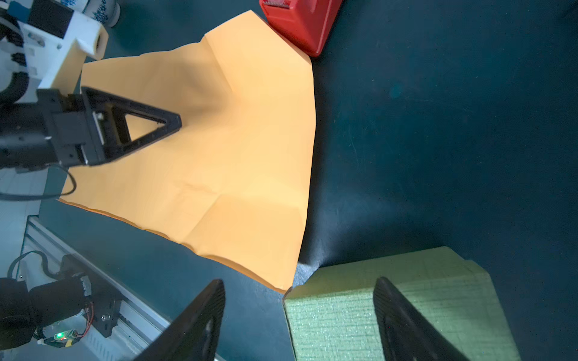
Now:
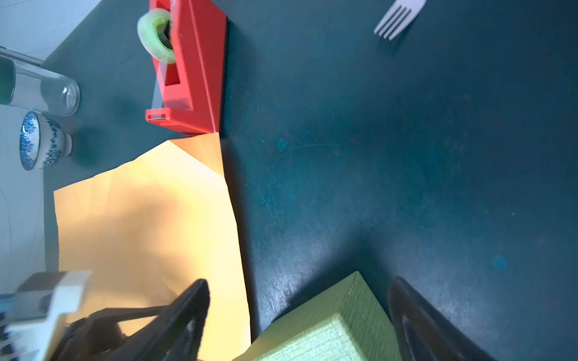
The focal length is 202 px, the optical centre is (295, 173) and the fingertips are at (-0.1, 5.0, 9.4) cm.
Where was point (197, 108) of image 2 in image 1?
[317, 12]
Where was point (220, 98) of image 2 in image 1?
[335, 16]
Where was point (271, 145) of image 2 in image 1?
[381, 87]
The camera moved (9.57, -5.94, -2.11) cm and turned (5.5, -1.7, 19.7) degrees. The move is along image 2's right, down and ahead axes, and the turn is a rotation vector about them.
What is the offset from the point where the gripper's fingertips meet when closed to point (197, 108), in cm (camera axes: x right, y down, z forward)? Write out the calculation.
Same point in image 1: (317, 12)
Lens distortion: small
Corrected for the turn = (317, 12) rotated by (-5.5, 1.7, -19.7) degrees = (273, 42)
Parallax in x = 273 − 197 = 76 px
Pixels from centre = 273 − 295 = -22 px
Depth = (focal length × move right − pixels from centre × move ahead) / parallax = (202 × 9.57 − (-22) × (-2.11)) / 76 = (1933.14 − 46.42) / 76 = 1886.72 / 76 = 24.8 cm
Right of the camera ≈ -12.1 cm
Down from the camera ≈ -7.5 cm
Offset = (right, down, depth) − fingertips = (-12.1, -7.5, 24.8) − (-0.1, 5.0, 9.4) = (-12.0, -12.5, 15.4) cm
Would closing now pinch that exact spot? no
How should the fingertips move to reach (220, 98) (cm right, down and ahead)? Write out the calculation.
Same point in image 1: (335, 16)
Lens distortion: small
Corrected for the turn = (335, 16) rotated by (-5.5, 1.7, -19.7) degrees = (290, 40)
Parallax in x = 290 − 220 = 70 px
Pixels from centre = 290 − 295 = -5 px
Depth = (focal length × move right − pixels from centre × move ahead) / parallax = (202 × 9.57 − (-5) × (-2.11)) / 70 = (1933.14 − 10.55) / 70 = 1922.59 / 70 = 27.5 cm
Right of the camera ≈ -10.3 cm
Down from the camera ≈ -9.6 cm
Offset = (right, down, depth) − fingertips = (-10.3, -9.6, 27.5) − (-0.1, 5.0, 9.4) = (-10.2, -14.6, 18.1) cm
Would closing now pinch that exact spot? no
